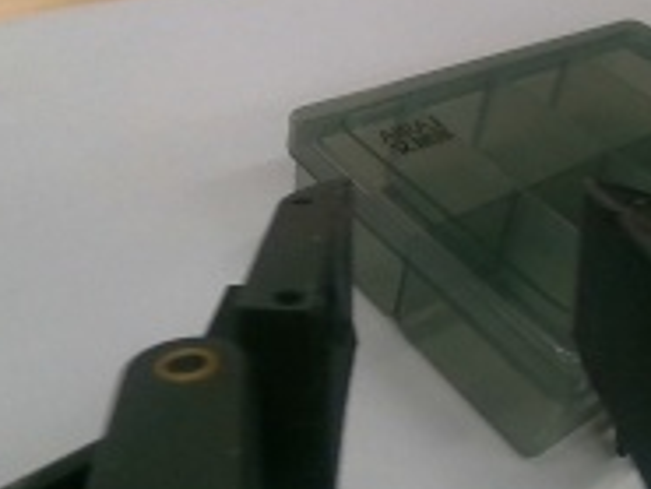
(1) Which has the lower depth value, the spot at pixel 121,117 or the spot at pixel 459,483?
Solution: Between the spot at pixel 121,117 and the spot at pixel 459,483, the lens is nearest to the spot at pixel 459,483.
(2) Which has the lower depth value, the spot at pixel 399,265 or the box at 628,142?
Solution: Between the spot at pixel 399,265 and the box at 628,142, the lens is nearest to the spot at pixel 399,265.
(3) Which has the lower depth value, the spot at pixel 561,191 or the spot at pixel 216,93?
Solution: Between the spot at pixel 561,191 and the spot at pixel 216,93, the lens is nearest to the spot at pixel 561,191.
(4) Looking at this photo, what's the depth of the spot at pixel 374,240? Give it in cm.
Solution: The distance between the camera and the spot at pixel 374,240 comes out to 24.9cm.
(5) From this vantage point, how far off is the spot at pixel 343,117? Give it in cm.
Solution: The spot at pixel 343,117 sits 26.5cm from the camera.
